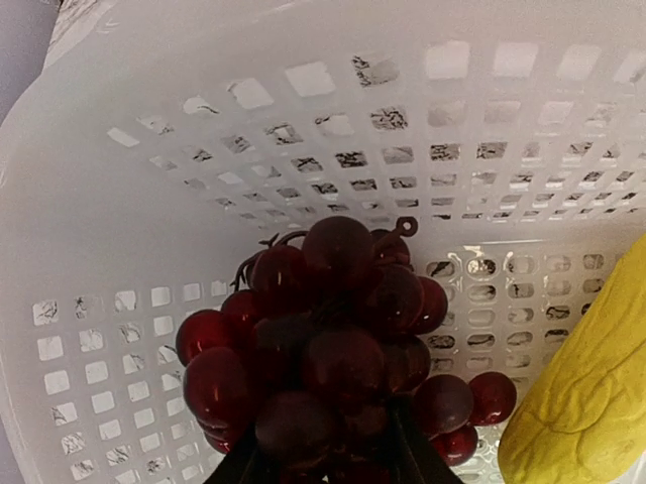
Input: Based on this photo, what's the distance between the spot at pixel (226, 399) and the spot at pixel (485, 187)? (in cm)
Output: 8
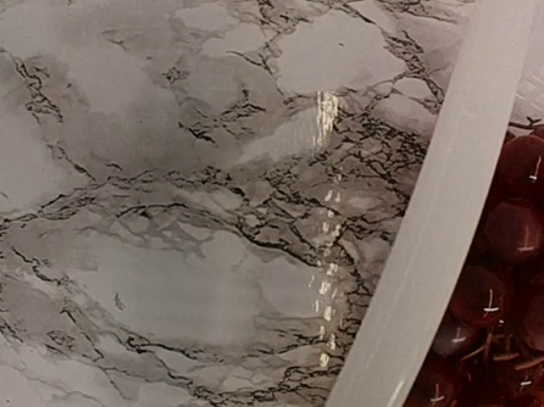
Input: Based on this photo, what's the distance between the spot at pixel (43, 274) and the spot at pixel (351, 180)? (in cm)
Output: 14
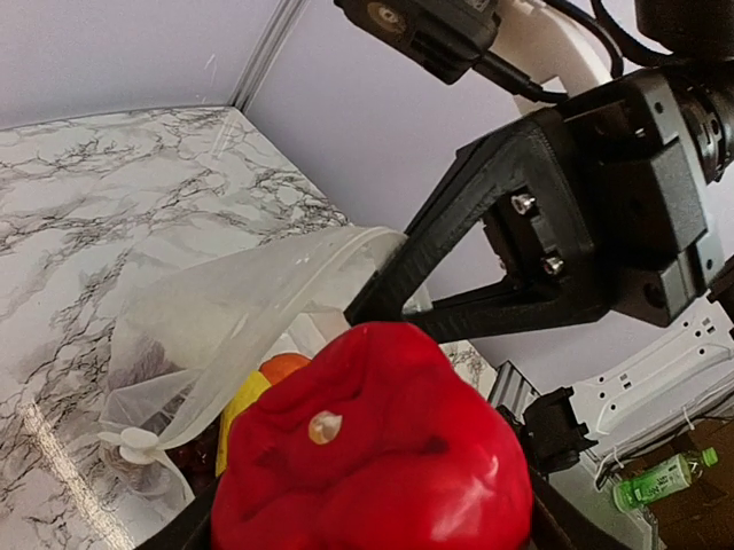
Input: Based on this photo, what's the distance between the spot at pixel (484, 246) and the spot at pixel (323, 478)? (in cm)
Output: 56
